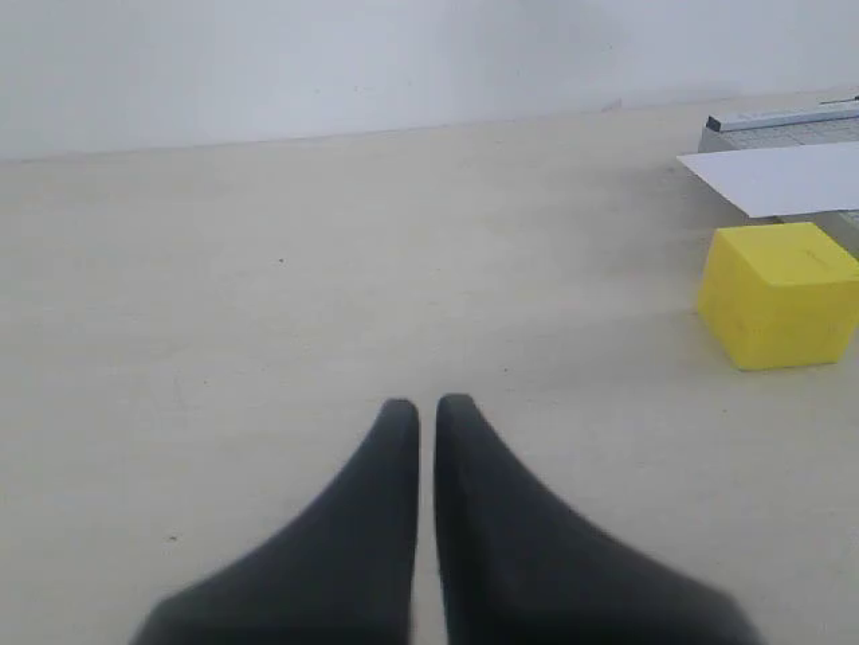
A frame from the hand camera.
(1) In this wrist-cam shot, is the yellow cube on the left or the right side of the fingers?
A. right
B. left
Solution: A. right
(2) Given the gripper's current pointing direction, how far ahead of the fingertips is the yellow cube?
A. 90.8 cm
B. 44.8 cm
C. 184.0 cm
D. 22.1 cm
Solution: D. 22.1 cm
